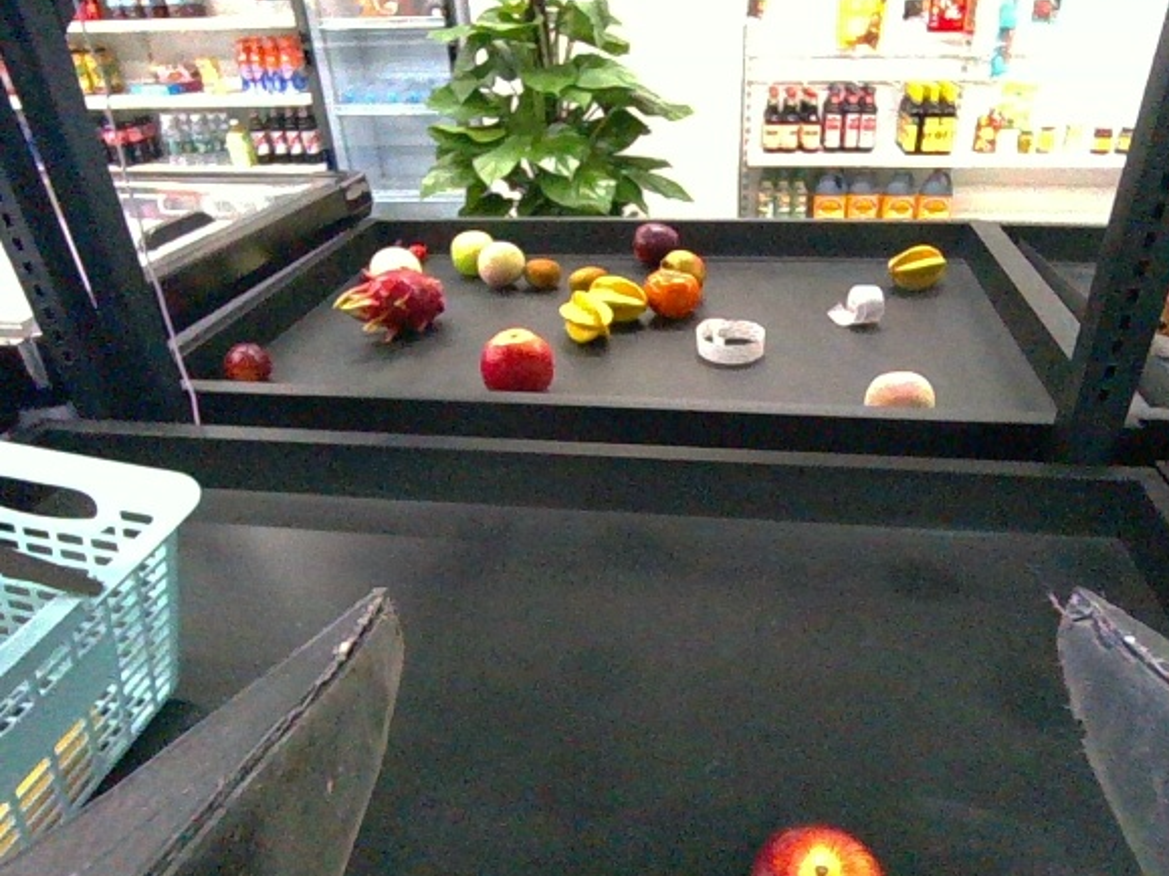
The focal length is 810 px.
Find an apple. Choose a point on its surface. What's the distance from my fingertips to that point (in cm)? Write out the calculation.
Where the fingertips would meet: pixel (710, 609), depth ≈ 10.0 cm
Apple: pixel (517, 364), depth ≈ 102.9 cm
Ahead = object depth − fingertip depth = 102.9 − 10.0 = 92.9 cm
Right of the fingertips ≈ -17.3 cm
Down from the fingertips ≈ -10.5 cm
Straight-line distance = √(ahead² + right² + down²) = √(92.9² + (-17.3)² + (-10.5)²) = 95.1 cm
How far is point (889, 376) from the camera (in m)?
0.968
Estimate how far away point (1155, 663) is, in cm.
8.2
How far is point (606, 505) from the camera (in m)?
0.832
